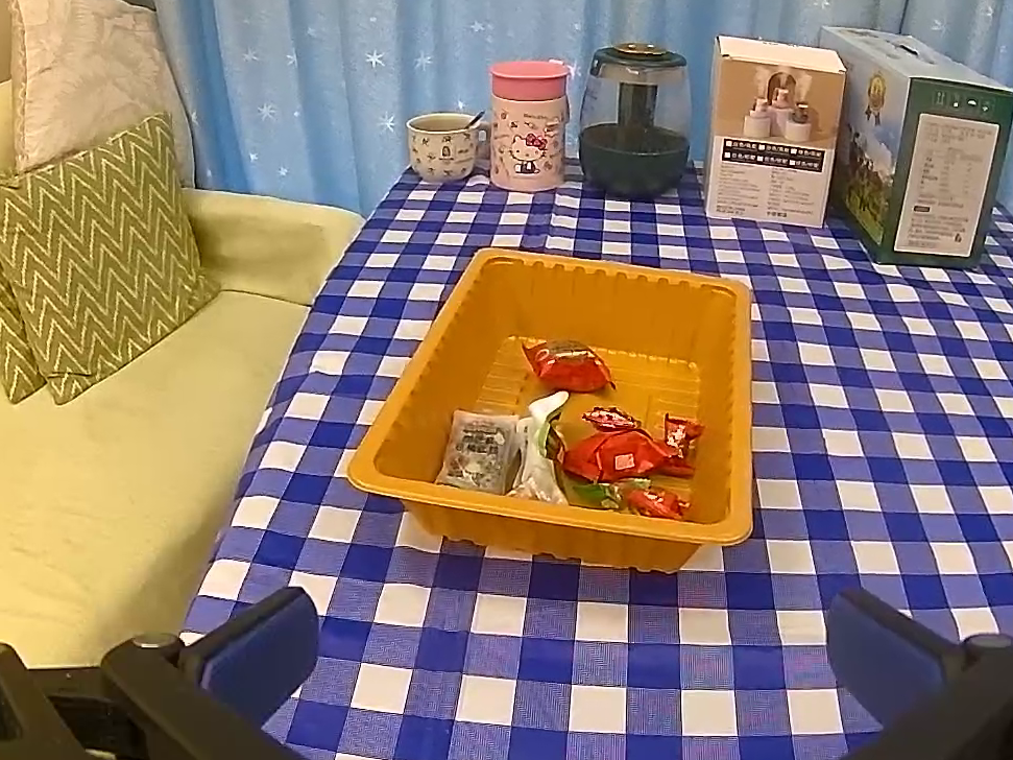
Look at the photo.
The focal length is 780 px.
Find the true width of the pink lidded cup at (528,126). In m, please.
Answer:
Close to 0.088 m.
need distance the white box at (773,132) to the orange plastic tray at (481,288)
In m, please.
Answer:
Just about 0.395 m.
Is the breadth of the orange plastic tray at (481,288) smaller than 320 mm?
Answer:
Yes.
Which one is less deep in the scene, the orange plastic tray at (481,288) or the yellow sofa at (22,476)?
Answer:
The orange plastic tray is closer.
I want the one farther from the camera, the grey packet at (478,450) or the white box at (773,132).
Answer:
the white box
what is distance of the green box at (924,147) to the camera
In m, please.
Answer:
That's 0.679 m.
